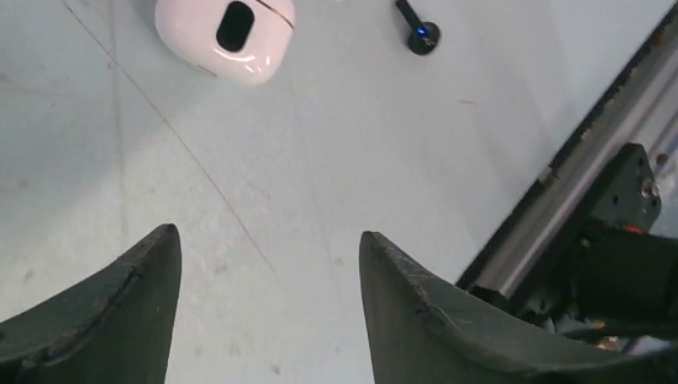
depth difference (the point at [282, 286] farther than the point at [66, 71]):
67 mm.
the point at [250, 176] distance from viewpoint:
227 mm.
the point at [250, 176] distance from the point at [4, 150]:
97 mm.
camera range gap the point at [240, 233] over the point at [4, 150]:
60 mm.
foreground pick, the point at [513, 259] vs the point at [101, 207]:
The point at [101, 207].
